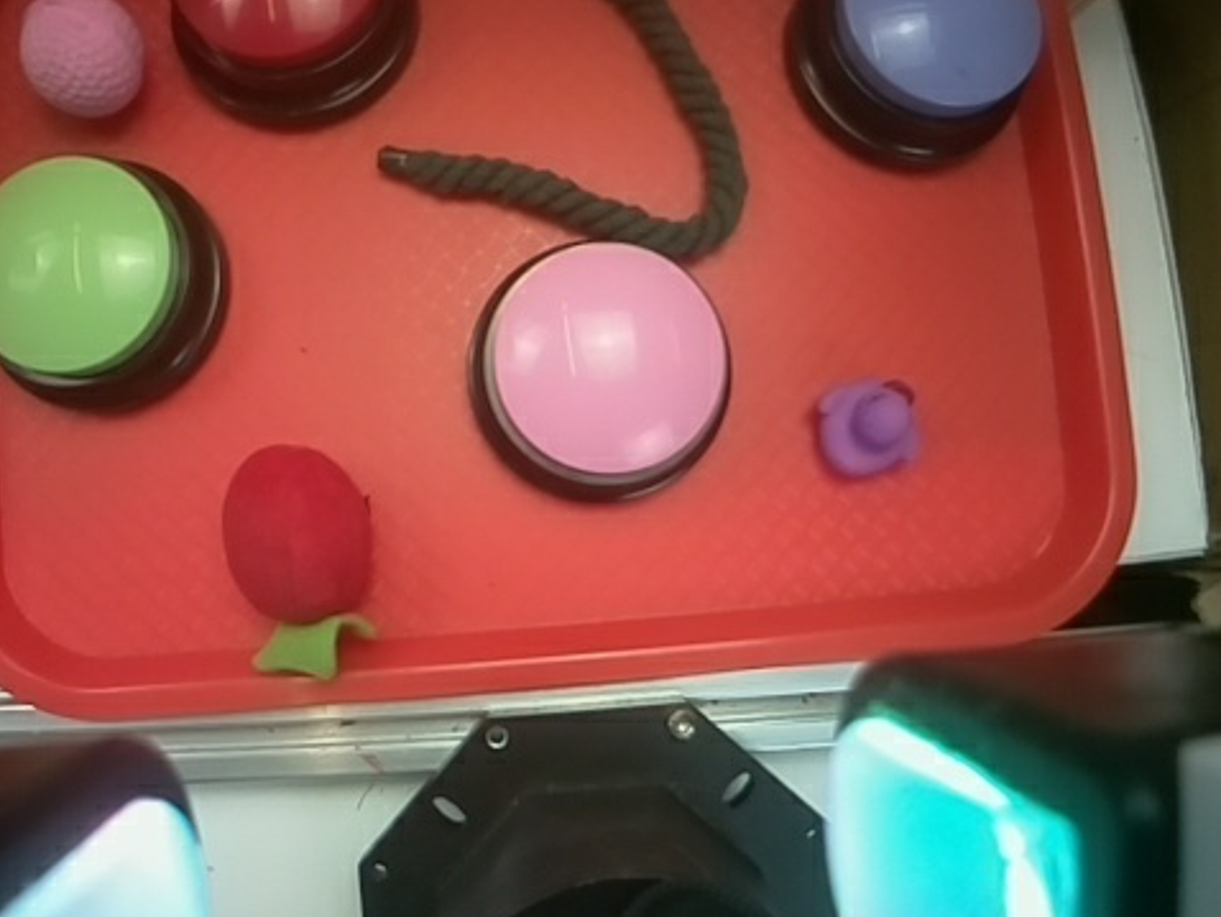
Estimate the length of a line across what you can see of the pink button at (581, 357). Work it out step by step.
Physical size ~ 8.6 cm
Edge pixels: (488, 331), (724, 397)
Size in the image = sqrt((724 - 488)**2 + (397 - 331)**2) = 245 px
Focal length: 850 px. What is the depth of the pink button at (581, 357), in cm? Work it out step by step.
Distance = focal length * physical size / size in the image = 850 * 8.6 / 245 = 29.8 cm
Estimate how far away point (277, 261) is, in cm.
32.4
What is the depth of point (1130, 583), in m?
0.339
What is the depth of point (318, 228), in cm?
32.4
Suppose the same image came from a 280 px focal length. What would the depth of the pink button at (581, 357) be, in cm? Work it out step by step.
Distance = focal length * physical size / size in the image = 280 * 8.6 / 245 = 9.8 cm
